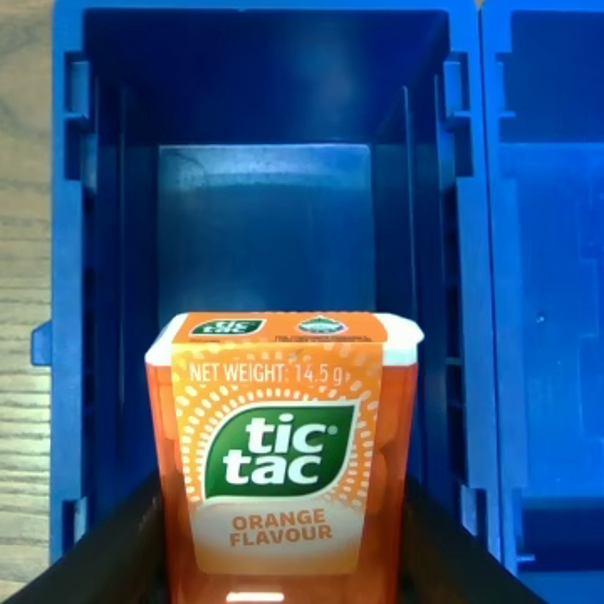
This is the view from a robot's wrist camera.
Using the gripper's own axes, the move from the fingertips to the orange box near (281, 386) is 0.2 cm right, 3.3 cm up and 1.0 cm back.
